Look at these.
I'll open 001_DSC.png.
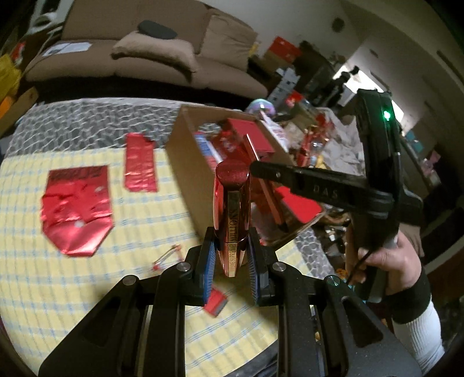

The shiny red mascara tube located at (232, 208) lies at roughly 8.6cm from the camera.
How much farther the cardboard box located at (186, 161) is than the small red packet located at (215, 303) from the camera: 6.9cm.
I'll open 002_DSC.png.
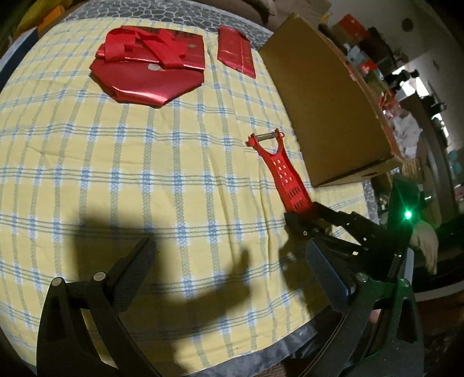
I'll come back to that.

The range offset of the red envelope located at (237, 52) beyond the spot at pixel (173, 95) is 9.4cm.
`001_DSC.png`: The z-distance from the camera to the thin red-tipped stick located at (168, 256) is 29.5cm.
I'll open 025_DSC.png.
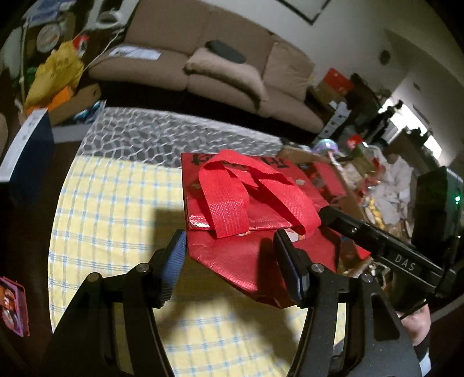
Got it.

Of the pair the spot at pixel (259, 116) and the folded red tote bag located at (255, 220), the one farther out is the spot at pixel (259, 116).
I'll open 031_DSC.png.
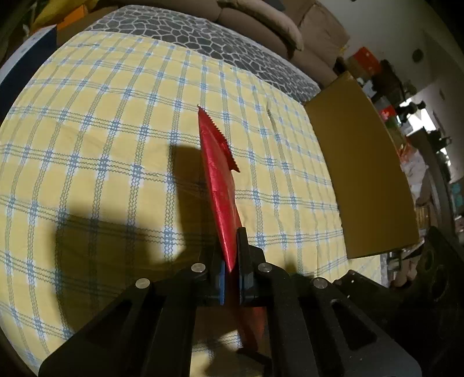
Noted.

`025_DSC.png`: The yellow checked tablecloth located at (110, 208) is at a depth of 27.9cm.
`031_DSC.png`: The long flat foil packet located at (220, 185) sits 9.5cm from the camera.
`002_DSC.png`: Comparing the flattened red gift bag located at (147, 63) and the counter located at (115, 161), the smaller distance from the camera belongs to the counter.
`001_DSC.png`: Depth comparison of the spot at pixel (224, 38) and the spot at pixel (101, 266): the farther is the spot at pixel (224, 38).
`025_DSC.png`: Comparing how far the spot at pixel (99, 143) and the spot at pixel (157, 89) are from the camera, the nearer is the spot at pixel (99, 143).
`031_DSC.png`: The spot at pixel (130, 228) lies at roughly 11.0cm from the camera.
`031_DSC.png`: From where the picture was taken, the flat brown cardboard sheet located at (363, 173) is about 24.1cm away.
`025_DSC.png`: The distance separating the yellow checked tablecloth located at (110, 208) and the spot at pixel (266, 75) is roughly 163.3cm.
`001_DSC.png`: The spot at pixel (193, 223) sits 36.4cm from the camera.
